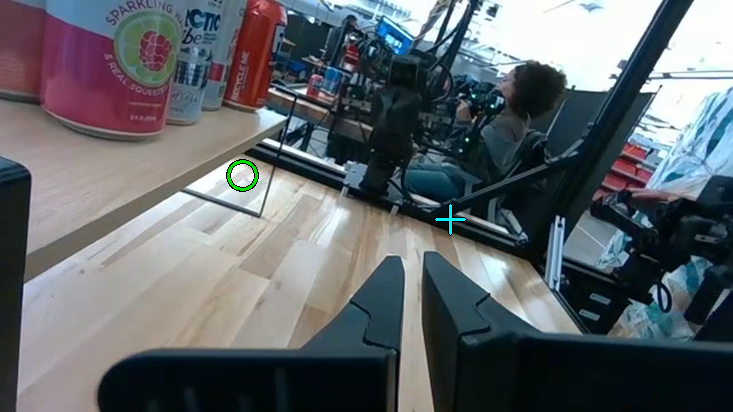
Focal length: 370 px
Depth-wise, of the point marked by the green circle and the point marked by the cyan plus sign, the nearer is the point marked by the green circle.
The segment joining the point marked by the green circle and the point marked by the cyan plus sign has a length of 430 mm.
